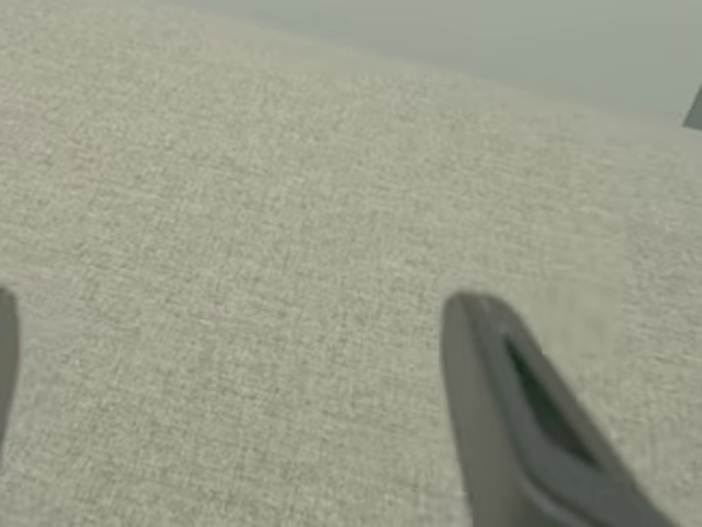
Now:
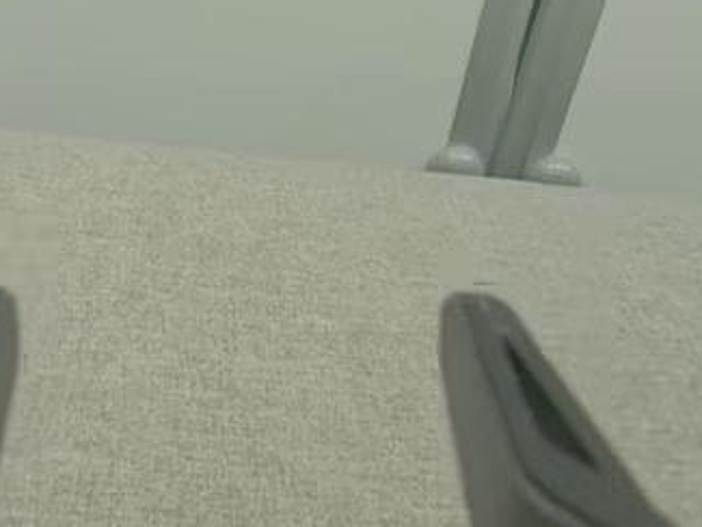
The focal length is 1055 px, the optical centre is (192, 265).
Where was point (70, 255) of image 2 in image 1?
[387, 126]
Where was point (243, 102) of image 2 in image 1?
[489, 60]
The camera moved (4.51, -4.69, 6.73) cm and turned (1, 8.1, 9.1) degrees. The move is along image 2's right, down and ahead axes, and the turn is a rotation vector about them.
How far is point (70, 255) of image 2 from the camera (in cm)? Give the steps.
Same point in image 1: (387, 126)
Lens distortion: small
With the camera's turn undone = (387, 126) rotated by (-1, -8.1, -9.1) degrees = (214, 130)
Disparity in x = 214 − 70 = 144 px
Pixels from centre = 214 − 192 = 22 px
Depth = (focal length × move right − pixels from centre × move ahead) ÷ disparity = (1055 × 4.51 − 22 × 6.73) ÷ 144 = (4758.05 − 148.06) ÷ 144 = 4609.99 ÷ 144 = 32.0 cm
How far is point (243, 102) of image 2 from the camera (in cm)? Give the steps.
Same point in image 1: (489, 60)
Lens distortion: small
With the camera's turn undone = (489, 60) rotated by (-1, -8.1, -9.1) degrees = (300, 53)
Disparity in x = 300 − 243 = 57 px
Pixels from centre = 300 − 192 = 108 px
Depth = (focal length × move right − pixels from centre × move ahead) ÷ disparity = (1055 × 4.51 − 108 × 6.73) ÷ 57 = (4758.05 − 726.84) ÷ 57 = 4031.21 ÷ 57 = 70.7 cm
